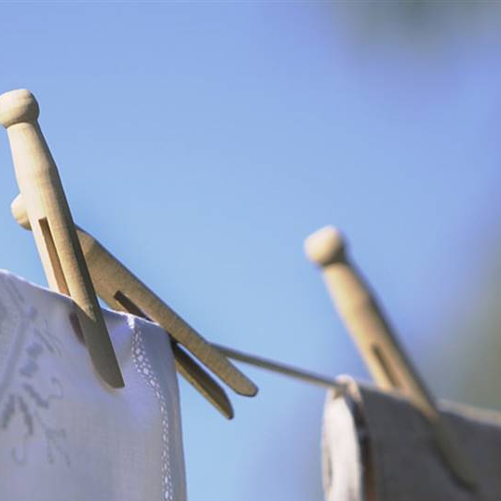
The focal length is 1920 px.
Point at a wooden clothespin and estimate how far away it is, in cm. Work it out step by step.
Location: (54, 224)
Edge pixels: (9, 93), (113, 386)
Size in the image = √((113 - 9)² + (386 - 93)²) = 311 px
Physical size ≈ 10.3 cm
Depth = focal length × physical size / size in the image = 1920 × 10.3 / 311 = 63.6 cm
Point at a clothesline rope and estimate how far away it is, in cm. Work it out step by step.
Location: (280, 368)
Edge pixels: (213, 345), (342, 386)
Size in the image = √((342 - 213)² + (386 - 345)²) = 135 px
Physical size ≈ 4.9 cm
Depth = focal length × physical size / size in the image = 1920 × 4.9 / 135 = 69.7 cm
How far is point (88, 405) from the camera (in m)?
0.62
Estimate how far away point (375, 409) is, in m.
0.73
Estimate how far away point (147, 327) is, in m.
0.67
